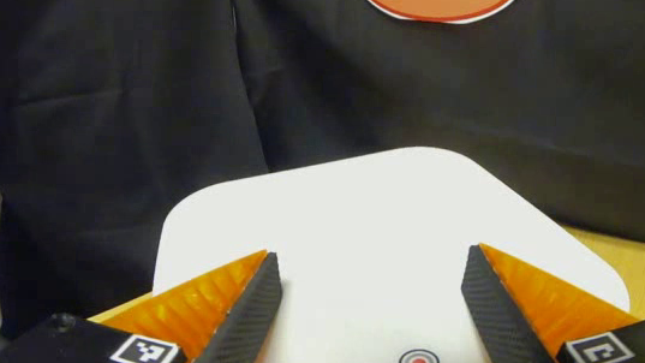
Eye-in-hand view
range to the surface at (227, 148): 812 millimetres
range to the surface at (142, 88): 681 millimetres
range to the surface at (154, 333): 96 millimetres
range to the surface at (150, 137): 740 millimetres
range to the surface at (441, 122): 518 millimetres
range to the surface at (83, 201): 750 millimetres
